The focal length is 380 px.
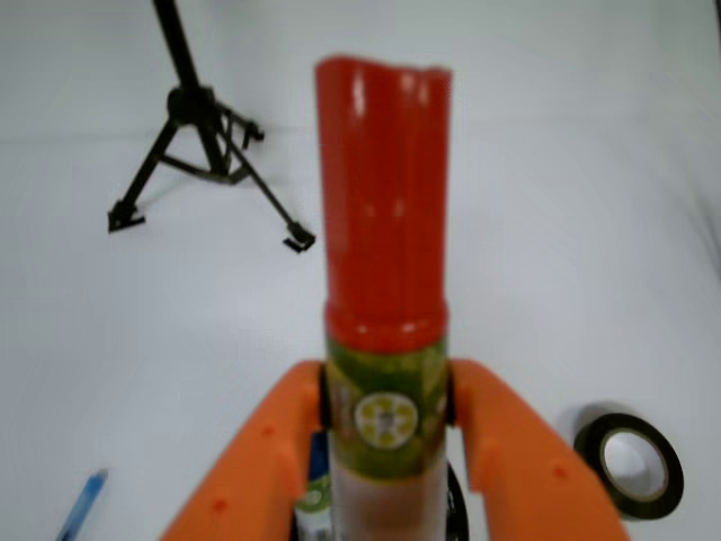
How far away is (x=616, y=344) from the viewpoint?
30.9 cm

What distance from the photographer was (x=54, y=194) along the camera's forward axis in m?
0.372

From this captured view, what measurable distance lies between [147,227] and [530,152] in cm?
40.1

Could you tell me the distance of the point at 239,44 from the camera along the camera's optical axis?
36.8 cm

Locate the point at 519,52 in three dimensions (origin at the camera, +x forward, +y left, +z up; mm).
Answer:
(401, -152, 234)

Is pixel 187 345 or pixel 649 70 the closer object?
pixel 187 345

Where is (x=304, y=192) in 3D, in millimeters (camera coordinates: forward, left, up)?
(390, 70, 87)

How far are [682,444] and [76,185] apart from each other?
563 mm

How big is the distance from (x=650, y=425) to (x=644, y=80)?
38.8cm

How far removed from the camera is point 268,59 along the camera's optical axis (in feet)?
1.249

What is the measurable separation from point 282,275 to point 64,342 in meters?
0.169

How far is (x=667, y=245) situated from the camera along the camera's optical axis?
1.209 ft

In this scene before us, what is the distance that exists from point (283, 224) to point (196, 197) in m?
0.094

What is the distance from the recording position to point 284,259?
1.124 ft

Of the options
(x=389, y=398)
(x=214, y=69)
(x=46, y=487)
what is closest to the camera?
(x=389, y=398)

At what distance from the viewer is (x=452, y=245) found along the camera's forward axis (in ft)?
1.170

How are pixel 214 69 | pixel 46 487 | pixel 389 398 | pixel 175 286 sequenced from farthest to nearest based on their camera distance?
pixel 214 69
pixel 175 286
pixel 46 487
pixel 389 398

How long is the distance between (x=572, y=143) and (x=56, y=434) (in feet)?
1.773

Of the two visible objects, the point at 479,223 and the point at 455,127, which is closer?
the point at 479,223

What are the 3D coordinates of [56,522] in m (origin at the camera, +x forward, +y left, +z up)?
(0.225, 0.190, -0.147)

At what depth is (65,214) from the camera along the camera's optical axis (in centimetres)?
36.0

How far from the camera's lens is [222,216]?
0.368 m
